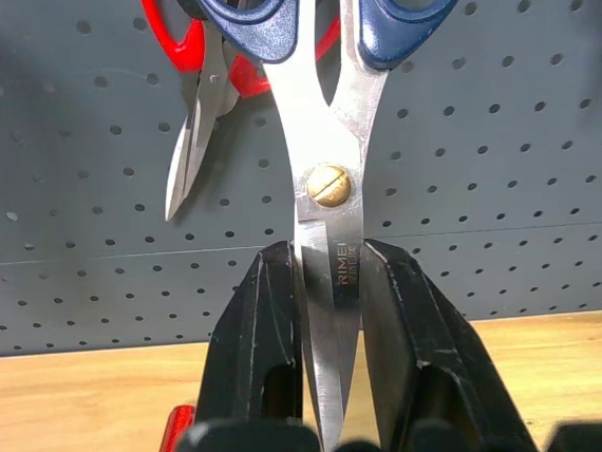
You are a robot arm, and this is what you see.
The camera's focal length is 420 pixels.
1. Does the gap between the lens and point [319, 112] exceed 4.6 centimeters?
Yes.
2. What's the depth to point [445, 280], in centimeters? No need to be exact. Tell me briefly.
The camera is separated from point [445, 280] by 30 centimeters.
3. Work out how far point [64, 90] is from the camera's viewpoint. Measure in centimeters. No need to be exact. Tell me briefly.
Along the camera's viewing axis, point [64, 90] is 19 centimeters out.
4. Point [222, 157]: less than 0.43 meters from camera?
Yes.
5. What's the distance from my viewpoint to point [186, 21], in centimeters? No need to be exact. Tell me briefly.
In camera coordinates, point [186, 21] has a depth of 17 centimeters.
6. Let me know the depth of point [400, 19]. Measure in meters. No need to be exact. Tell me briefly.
The camera sees point [400, 19] at a depth of 0.09 meters.
